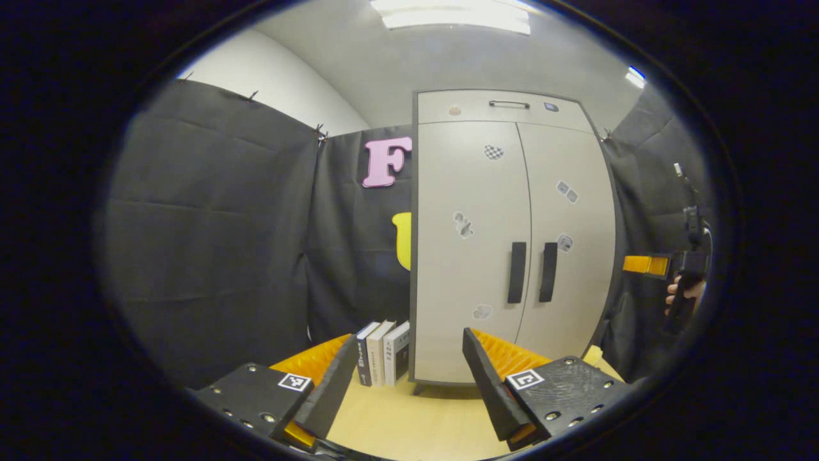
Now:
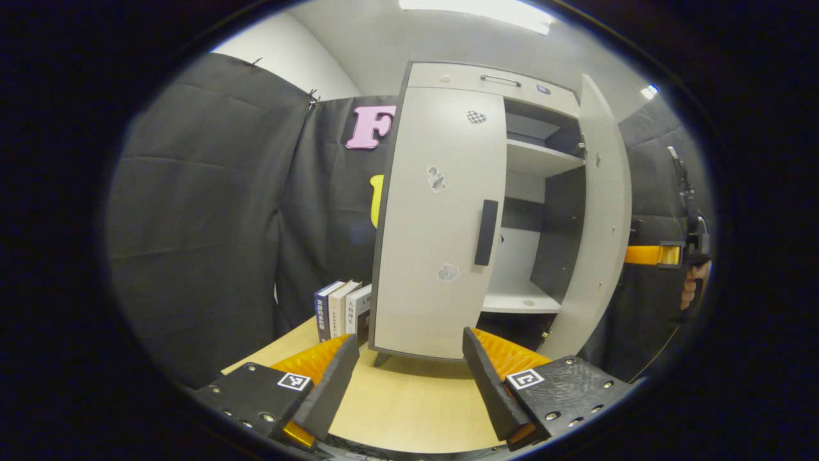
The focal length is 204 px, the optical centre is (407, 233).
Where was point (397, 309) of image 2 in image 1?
[436, 349]
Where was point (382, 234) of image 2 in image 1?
[416, 276]
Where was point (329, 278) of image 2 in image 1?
[364, 319]
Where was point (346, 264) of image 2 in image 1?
[378, 303]
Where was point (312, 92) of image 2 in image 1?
[319, 127]
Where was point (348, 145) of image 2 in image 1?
[365, 183]
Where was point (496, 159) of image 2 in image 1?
[519, 196]
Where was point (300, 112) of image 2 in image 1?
[310, 150]
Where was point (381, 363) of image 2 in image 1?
[420, 391]
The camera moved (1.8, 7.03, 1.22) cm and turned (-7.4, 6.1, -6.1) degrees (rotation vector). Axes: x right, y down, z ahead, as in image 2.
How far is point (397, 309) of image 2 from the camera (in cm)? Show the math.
Same point in image 1: (436, 349)
Lens distortion: too large to triangulate
Estimated depth ≈ 51.4 cm
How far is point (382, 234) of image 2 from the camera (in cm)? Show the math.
Same point in image 1: (416, 276)
Lens distortion: too large to triangulate
Estimated depth ≈ 49.8 cm
